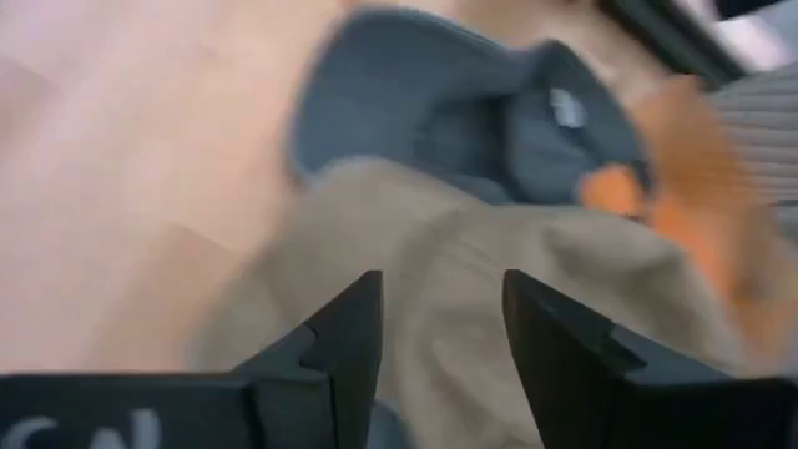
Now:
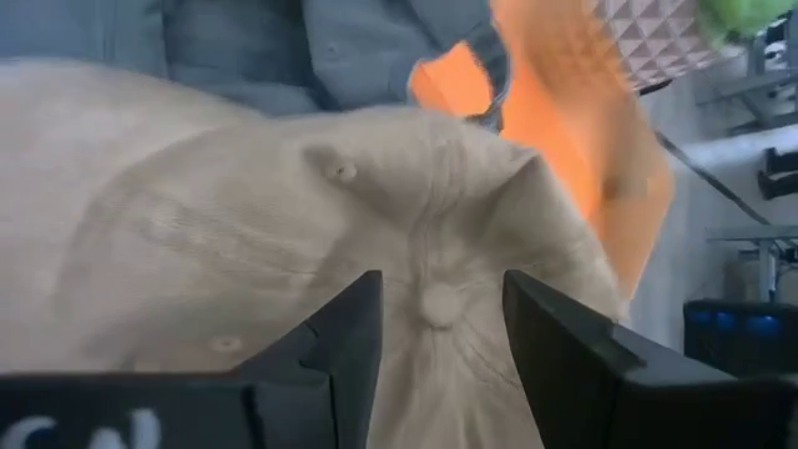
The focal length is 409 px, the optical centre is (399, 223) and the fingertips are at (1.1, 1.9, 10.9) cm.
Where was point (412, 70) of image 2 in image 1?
[579, 178]
